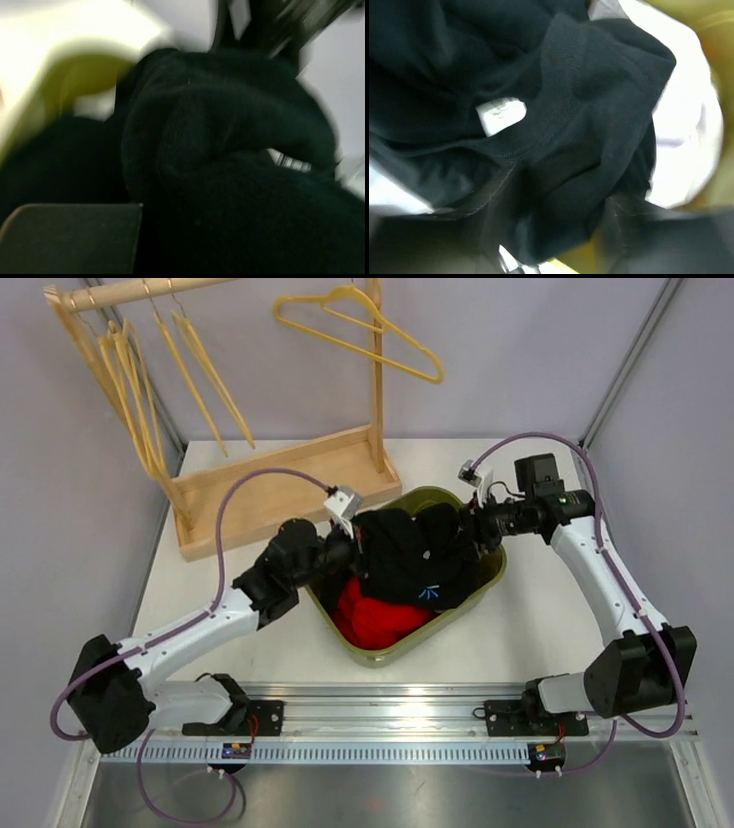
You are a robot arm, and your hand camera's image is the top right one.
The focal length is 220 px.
Operator: Which direction, left or right, aligns the end effector with the small white label located at column 501, row 115?
Robot: left
Operator: Advance the TCP 66 mm along its approach direction: would it remain short of the small white label located at column 501, row 115?
Robot: no
